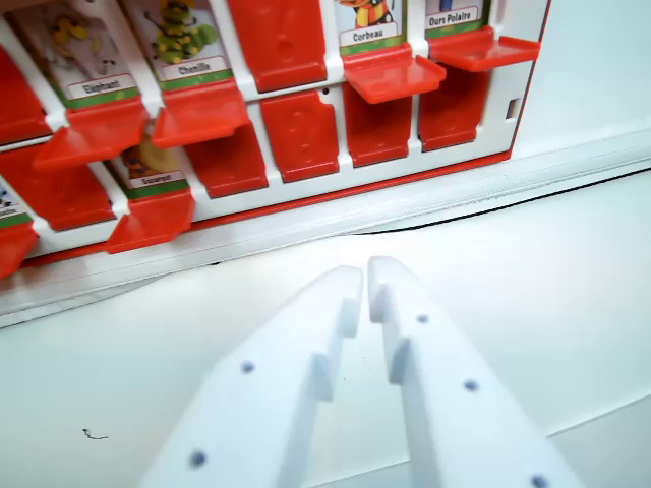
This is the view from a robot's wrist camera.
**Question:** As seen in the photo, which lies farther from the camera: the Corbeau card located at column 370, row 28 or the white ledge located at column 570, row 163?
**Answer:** The white ledge.

